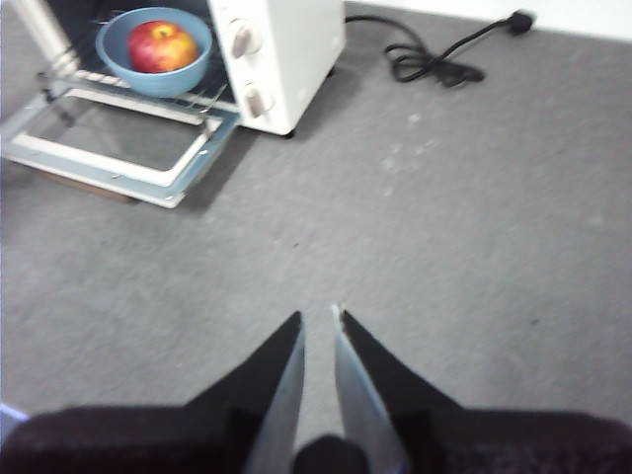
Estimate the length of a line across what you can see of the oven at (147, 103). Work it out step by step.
Actual size ≈ 36.8 cm
Edge pixels: (29, 103), (308, 103)
Apparent size = 308 − 29 = 279 px
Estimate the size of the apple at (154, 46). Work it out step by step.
Actual size ≈ 6.9 cm
Edge pixels: (130, 52), (193, 39)
Apparent size = √((193 − 130)² + (52 − 39)²) = 64 px
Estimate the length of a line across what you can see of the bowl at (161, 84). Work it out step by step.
Actual size ≈ 11.9 cm
Edge pixels: (95, 40), (208, 60)
Apparent size = √((208 − 95)² + (60 − 40)²) = 115 px
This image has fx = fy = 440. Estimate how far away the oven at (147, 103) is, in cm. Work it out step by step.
Depth = focal length × actual size ÷ apparent size = 440 × 36.8 ÷ 279 = 58.0 cm
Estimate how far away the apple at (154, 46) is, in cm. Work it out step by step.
Depth = focal length × actual size ÷ apparent size = 440 × 6.9 ÷ 64 = 47.4 cm
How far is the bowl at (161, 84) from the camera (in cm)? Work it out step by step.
Depth = focal length × actual size ÷ apparent size = 440 × 11.9 ÷ 115 = 45.5 cm
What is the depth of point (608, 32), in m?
0.66
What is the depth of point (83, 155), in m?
0.53
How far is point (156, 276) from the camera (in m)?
0.47
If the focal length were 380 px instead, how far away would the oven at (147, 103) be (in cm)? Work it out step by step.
Depth = focal length × actual size ÷ apparent size = 380 × 36.8 ÷ 279 = 50.1 cm
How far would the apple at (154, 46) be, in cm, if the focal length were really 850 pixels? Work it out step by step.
Depth = focal length × actual size ÷ apparent size = 850 × 6.9 ÷ 64 = 91.6 cm
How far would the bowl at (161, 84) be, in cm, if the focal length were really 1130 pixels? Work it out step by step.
Depth = focal length × actual size ÷ apparent size = 1130 × 11.9 ÷ 115 = 116.9 cm
